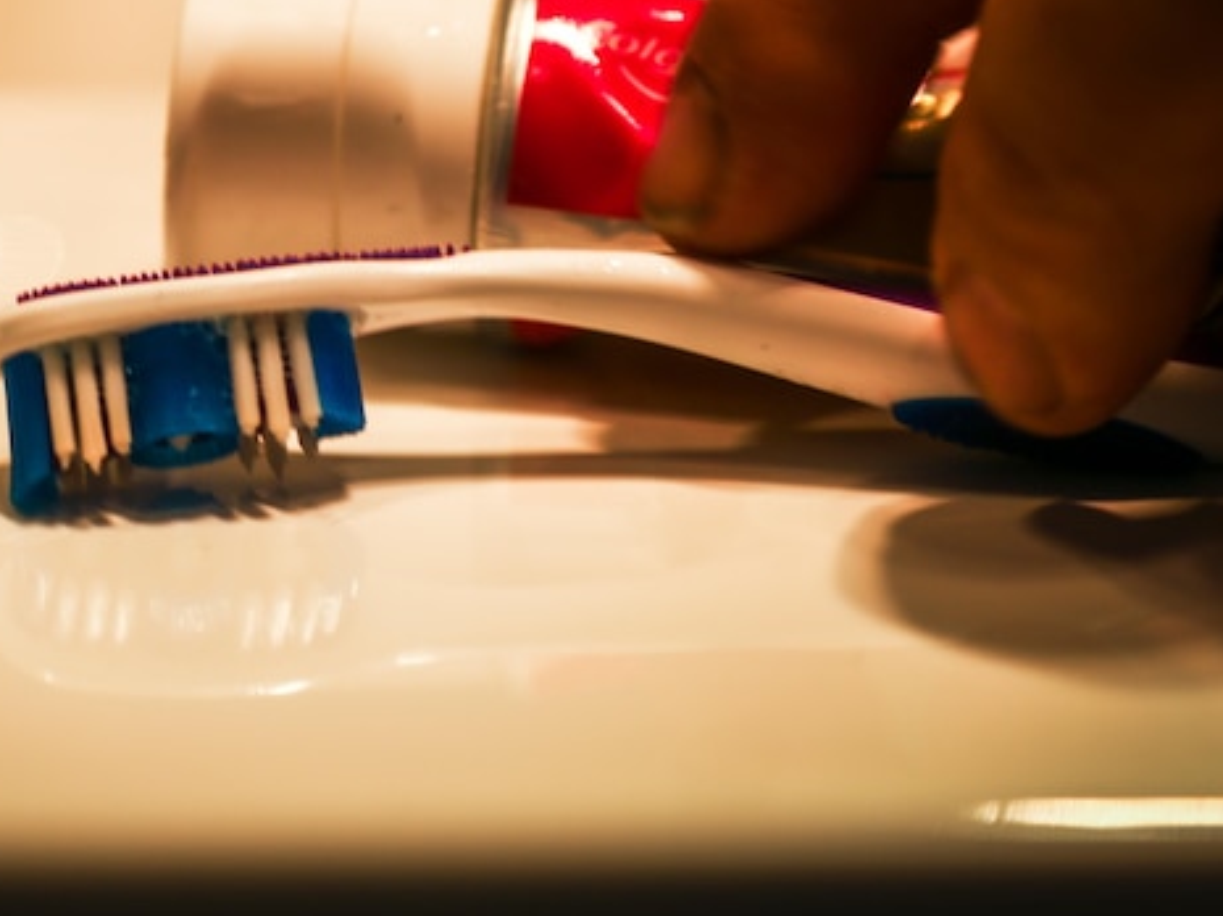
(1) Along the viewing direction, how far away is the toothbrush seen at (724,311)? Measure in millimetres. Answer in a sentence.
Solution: As far as I can tell, the toothbrush seen at (724,311) is 236 mm from the camera.
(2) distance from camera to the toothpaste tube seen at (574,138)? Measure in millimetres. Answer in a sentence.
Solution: In camera coordinates, the toothpaste tube seen at (574,138) has a depth of 247 mm.
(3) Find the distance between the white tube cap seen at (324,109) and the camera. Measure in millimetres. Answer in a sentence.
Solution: The picture puts the white tube cap seen at (324,109) at a depth of 251 mm.
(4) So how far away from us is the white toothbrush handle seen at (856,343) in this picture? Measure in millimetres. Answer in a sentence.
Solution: The white toothbrush handle seen at (856,343) appears at a camera distance of 233 mm.
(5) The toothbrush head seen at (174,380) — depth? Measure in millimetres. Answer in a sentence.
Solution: The toothbrush head seen at (174,380) appears at a camera distance of 237 mm.
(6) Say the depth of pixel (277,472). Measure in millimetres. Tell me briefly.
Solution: Along the camera's viewing axis, pixel (277,472) is 239 mm out.
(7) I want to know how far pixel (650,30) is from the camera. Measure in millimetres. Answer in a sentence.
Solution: In this image, the depth of pixel (650,30) is roughly 251 mm.
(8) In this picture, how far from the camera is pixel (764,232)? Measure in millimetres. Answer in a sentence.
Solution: Relative to the camera, pixel (764,232) sits at a depth of 235 mm.
